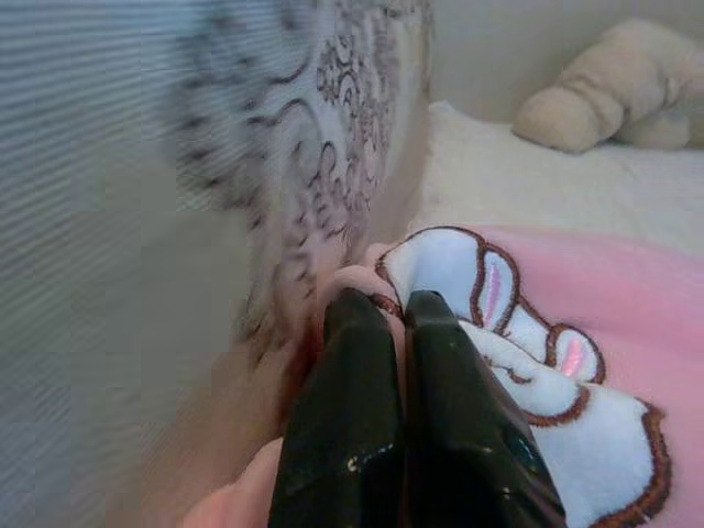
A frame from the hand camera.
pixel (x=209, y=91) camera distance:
8.5 cm
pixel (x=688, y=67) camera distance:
93.4 cm
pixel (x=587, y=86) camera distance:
93.6 cm
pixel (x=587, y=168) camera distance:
82.1 cm
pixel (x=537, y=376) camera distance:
9.1 cm
